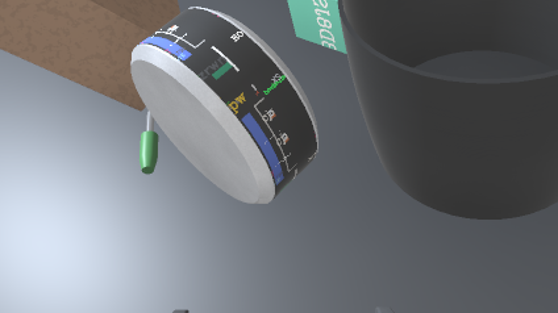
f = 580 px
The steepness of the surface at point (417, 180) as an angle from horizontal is 83 degrees.
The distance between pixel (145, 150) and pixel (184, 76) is 9.4 cm.
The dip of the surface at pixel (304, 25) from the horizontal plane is 90 degrees.
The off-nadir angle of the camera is 41 degrees.
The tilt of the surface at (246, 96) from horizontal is 47 degrees.
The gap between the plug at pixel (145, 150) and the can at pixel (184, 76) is 1.7 cm.
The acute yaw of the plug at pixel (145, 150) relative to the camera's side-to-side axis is 83 degrees.
